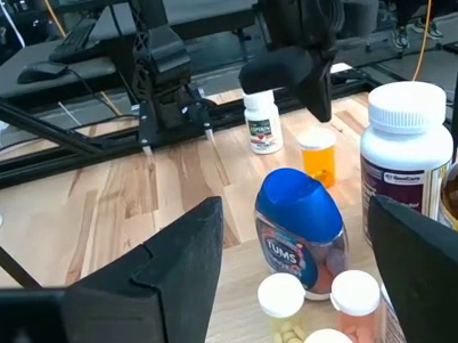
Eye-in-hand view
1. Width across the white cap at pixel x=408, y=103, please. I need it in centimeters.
approximately 5 cm
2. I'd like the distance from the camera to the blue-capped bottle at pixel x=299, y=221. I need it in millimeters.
approximately 231 mm
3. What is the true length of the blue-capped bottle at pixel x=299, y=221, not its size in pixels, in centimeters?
approximately 10 cm
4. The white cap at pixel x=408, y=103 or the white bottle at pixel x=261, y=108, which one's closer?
the white cap
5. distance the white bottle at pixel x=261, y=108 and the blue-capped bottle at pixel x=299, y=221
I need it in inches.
approximately 12 in
